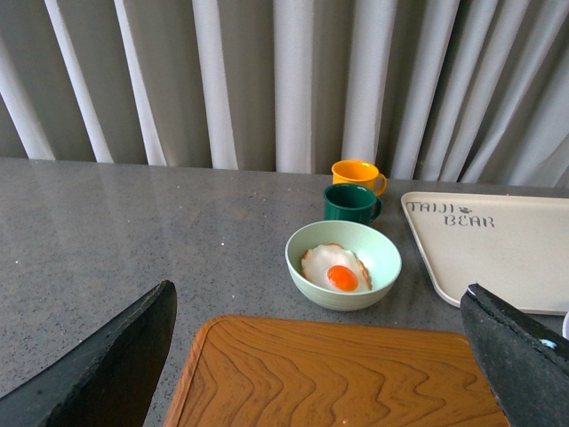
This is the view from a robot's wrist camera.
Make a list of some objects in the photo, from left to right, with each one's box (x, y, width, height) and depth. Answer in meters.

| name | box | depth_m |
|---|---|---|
| gray curtain | [0, 0, 569, 187] | 0.588 |
| brown wooden board | [164, 316, 345, 111] | 0.328 |
| light green bowl | [285, 221, 117, 90] | 0.430 |
| fried egg | [301, 243, 71, 49] | 0.431 |
| dark green mug | [324, 183, 58, 42] | 0.531 |
| yellow mug | [332, 159, 55, 37] | 0.602 |
| cream rectangular tray | [401, 192, 168, 122] | 0.507 |

